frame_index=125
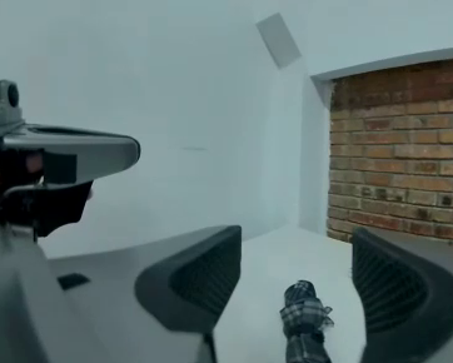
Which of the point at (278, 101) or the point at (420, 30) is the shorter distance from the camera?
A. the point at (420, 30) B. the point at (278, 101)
A
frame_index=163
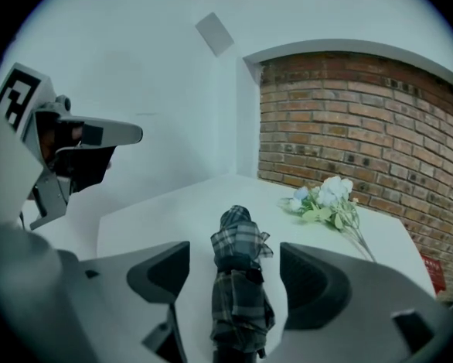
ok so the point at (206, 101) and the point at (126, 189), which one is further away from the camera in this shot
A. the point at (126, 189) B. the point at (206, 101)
B
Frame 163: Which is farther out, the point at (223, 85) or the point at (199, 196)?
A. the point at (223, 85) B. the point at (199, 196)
A
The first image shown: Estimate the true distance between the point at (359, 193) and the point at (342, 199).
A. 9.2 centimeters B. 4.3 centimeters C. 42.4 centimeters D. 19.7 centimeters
A
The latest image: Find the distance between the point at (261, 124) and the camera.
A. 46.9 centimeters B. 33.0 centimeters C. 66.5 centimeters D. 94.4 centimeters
C
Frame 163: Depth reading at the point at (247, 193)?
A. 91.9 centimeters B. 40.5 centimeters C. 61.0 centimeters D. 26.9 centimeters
B
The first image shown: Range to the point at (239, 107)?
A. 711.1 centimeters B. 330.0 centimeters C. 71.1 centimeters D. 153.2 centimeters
C
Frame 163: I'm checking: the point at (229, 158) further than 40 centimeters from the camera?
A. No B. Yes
B
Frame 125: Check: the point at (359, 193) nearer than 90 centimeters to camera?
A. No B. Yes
B
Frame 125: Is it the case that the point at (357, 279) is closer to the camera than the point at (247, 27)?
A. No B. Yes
B
